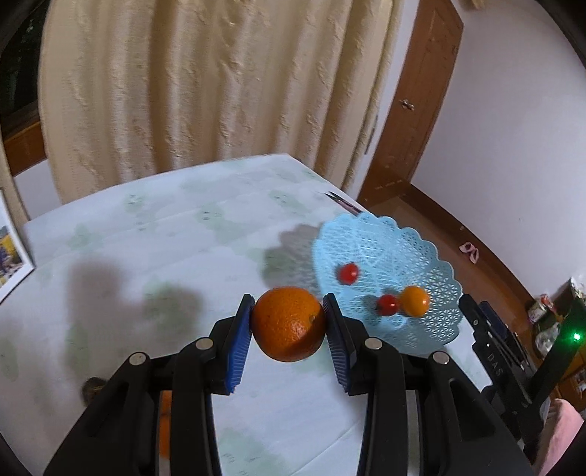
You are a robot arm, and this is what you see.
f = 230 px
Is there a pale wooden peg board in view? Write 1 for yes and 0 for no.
0
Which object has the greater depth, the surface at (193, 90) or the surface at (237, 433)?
The surface at (193, 90)
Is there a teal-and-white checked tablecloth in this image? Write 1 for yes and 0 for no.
0
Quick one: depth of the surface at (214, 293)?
9.6 in
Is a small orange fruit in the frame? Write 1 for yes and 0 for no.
1
